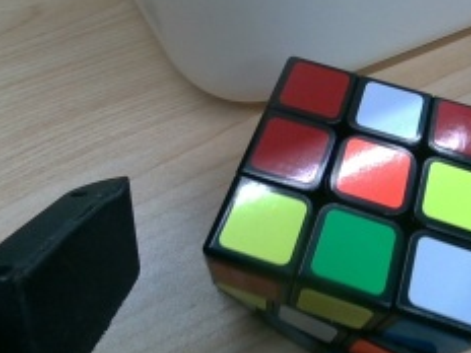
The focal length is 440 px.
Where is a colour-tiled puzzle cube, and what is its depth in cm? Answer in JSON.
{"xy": [352, 242], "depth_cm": 8.7}
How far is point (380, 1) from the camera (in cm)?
14.3
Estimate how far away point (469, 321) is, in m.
0.081
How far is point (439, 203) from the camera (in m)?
0.093
